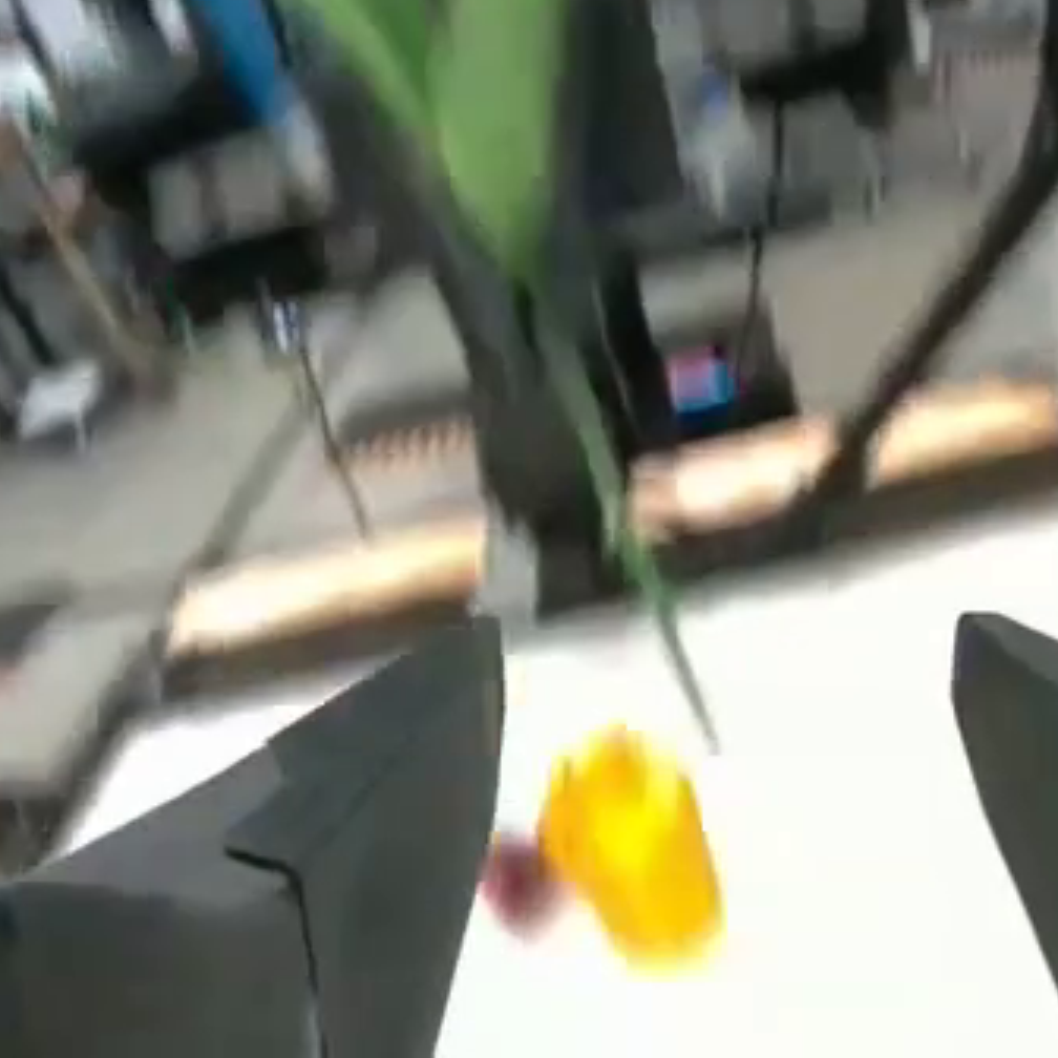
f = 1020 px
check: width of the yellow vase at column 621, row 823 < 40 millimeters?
No.
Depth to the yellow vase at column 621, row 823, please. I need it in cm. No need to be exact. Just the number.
44
